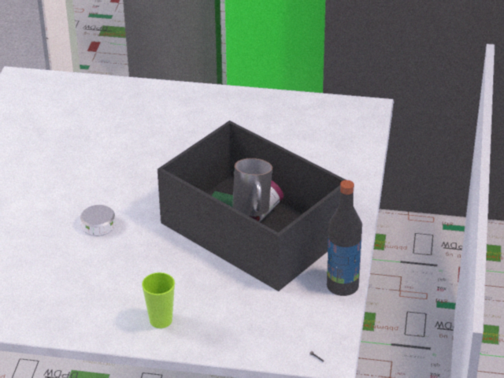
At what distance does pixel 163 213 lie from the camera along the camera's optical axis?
10.825ft

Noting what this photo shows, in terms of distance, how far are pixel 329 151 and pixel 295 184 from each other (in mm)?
275

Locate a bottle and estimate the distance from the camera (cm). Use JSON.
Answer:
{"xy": [344, 245], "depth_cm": 302.2}

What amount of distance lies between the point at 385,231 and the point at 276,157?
1296 mm

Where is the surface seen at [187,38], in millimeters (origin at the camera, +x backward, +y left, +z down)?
(-4935, 237, -548)

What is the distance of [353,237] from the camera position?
118.57 inches

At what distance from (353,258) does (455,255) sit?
4.736 feet

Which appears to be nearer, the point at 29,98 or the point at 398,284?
the point at 29,98

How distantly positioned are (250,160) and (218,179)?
0.773 ft

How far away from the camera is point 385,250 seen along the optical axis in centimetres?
445.3

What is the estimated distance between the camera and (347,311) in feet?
10.106

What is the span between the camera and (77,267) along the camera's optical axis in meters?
3.205

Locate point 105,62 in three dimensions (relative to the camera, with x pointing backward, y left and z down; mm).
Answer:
(-5338, 578, -500)

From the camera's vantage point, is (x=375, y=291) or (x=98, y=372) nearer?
(x=98, y=372)

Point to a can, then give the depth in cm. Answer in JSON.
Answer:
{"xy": [98, 220], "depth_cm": 328.6}

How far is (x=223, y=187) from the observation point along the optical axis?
343.3 centimetres

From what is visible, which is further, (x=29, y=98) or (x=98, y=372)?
(x=98, y=372)

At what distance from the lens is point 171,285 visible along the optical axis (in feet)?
9.900

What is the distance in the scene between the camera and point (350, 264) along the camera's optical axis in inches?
120.49
